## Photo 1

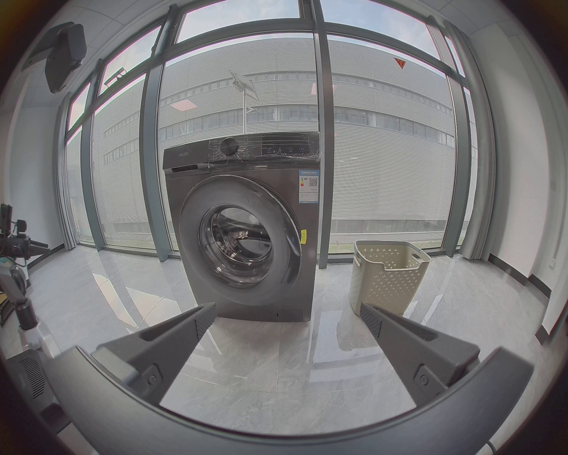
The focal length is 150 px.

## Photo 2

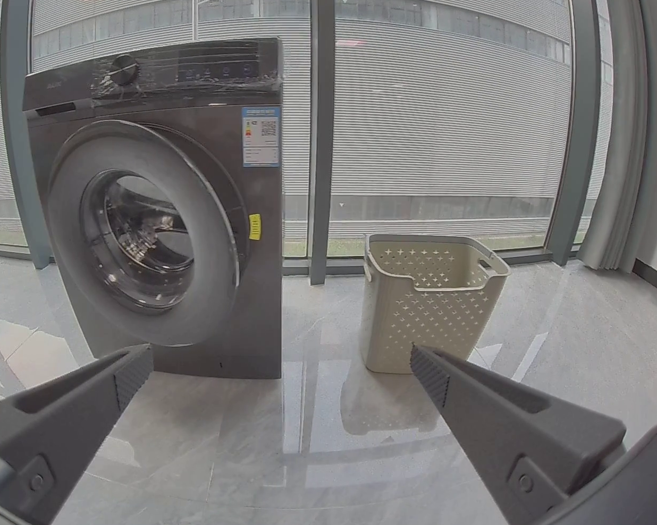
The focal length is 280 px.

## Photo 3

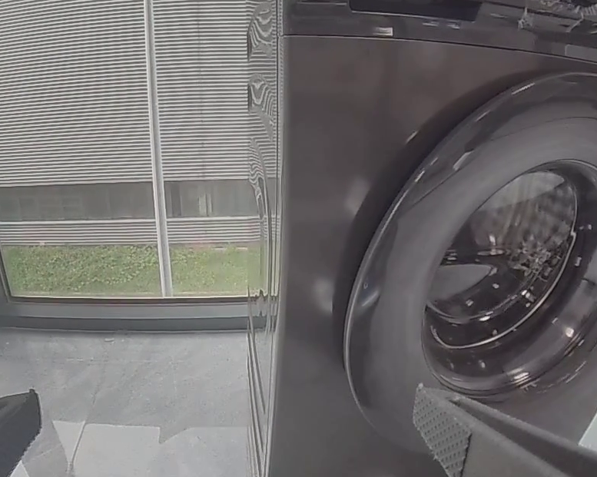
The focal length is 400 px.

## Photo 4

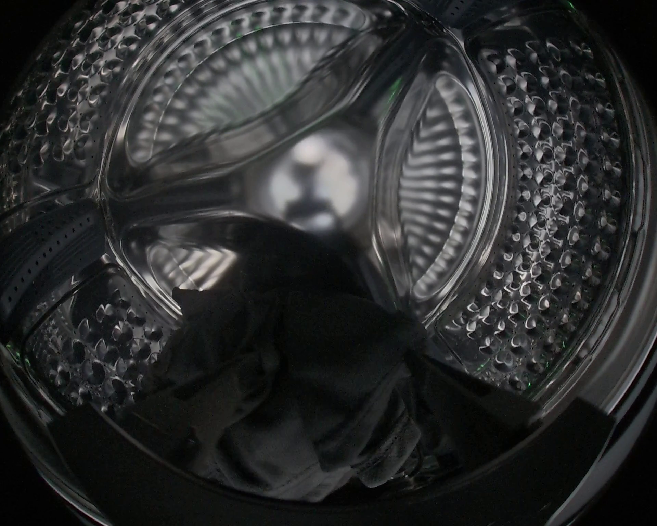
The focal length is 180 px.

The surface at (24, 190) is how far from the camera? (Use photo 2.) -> 31.4 inches
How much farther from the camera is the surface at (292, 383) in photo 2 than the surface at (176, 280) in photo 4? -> 23.0 inches
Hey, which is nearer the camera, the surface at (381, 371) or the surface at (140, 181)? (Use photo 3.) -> The surface at (381, 371)
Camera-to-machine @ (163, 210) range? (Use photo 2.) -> 20.5 inches
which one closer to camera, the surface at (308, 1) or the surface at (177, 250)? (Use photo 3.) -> The surface at (308, 1)
